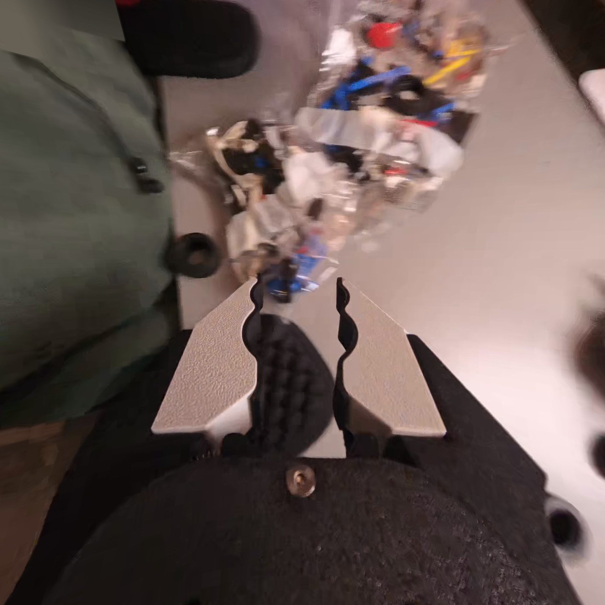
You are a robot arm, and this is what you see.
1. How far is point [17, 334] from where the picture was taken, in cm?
17
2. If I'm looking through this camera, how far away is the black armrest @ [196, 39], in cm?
34
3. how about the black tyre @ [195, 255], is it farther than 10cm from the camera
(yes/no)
yes
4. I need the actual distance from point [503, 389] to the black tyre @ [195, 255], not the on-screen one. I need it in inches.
13
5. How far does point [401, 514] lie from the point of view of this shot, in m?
0.05
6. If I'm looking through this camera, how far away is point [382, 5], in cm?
34
